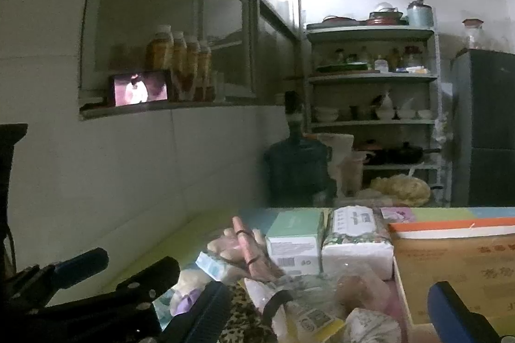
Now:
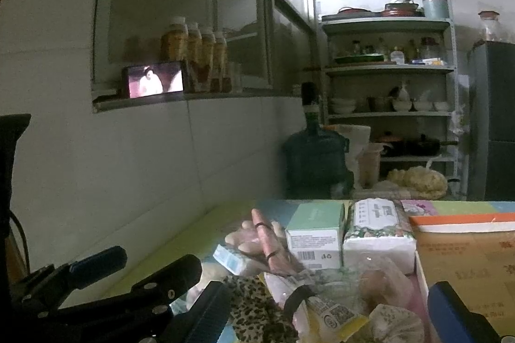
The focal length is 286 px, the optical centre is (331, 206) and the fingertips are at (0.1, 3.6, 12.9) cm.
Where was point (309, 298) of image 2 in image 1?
[287, 303]
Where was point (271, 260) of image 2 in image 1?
[251, 266]
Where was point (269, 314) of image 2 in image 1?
[250, 319]
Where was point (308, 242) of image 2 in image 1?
[287, 248]
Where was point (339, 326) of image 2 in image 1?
[316, 329]
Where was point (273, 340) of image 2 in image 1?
out of view
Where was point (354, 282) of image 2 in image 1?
[332, 288]
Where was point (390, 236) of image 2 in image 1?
[368, 242]
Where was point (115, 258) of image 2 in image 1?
[97, 259]
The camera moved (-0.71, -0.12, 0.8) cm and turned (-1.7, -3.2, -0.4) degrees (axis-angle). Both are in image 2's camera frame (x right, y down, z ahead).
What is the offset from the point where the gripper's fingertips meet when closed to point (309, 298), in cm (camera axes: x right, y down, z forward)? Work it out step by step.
Match in image 1: (287, 303)
Lens distortion: small
With the camera's turn undone = (287, 303) rotated by (1.7, 3.2, 0.4) degrees = (303, 293)
Disparity in x = 303 - 309 = -6 px, too small to triangulate
Depth by eye ≈ 23.7 cm
Right of the camera ≈ -1.9 cm
Down from the camera ≈ 8.0 cm
From the fingertips = (right, down, depth) - fingertips = (-1.9, 8.0, 23.7) - (0.1, 3.6, 12.9) = (-2.0, 4.4, 10.8) cm
Would the fingertips close on that exact spot? no
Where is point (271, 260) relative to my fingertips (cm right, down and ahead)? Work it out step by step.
Match in image 1: (251, 266)
Lens distortion: small
With the camera's turn undone = (251, 266) rotated by (1.7, 3.2, 0.4) degrees = (268, 256)
Disparity in y = 256 - 260 = -4 px, too small to triangulate
Depth by eye ≈ 31.0 cm
Right of the camera ≈ -6.7 cm
Down from the camera ≈ 6.0 cm
From the fingertips = (right, down, depth) - fingertips = (-6.7, 6.0, 31.0) - (0.1, 3.6, 12.9) = (-6.8, 2.4, 18.1) cm
Would the fingertips close on that exact spot? no
